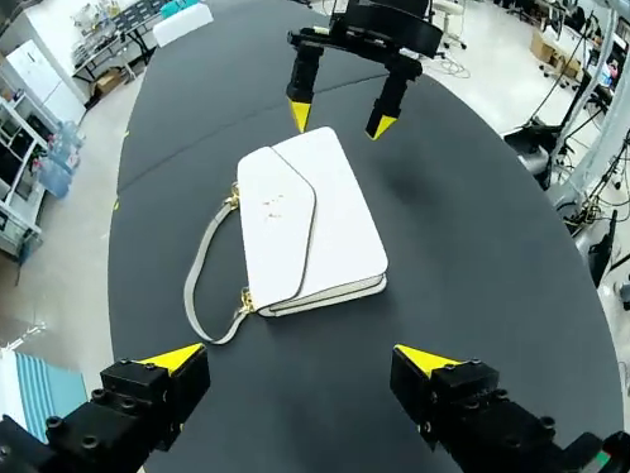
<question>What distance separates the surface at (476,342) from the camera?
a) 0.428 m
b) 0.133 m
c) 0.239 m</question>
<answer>c</answer>
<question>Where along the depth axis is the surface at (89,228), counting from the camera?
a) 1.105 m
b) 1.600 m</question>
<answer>b</answer>
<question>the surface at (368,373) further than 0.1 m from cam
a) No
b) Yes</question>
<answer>b</answer>
